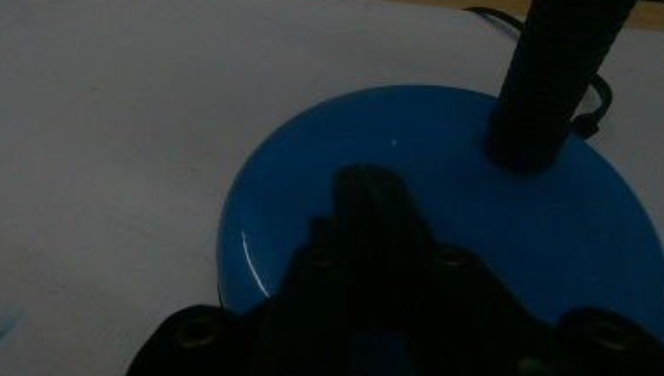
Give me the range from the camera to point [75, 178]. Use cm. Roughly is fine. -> 17 centimetres.
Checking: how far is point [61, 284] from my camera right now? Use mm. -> It's about 135 millimetres away.
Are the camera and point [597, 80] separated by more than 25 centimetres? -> No
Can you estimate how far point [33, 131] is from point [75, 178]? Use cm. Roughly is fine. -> 5 centimetres or so.
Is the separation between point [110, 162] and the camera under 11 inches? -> Yes
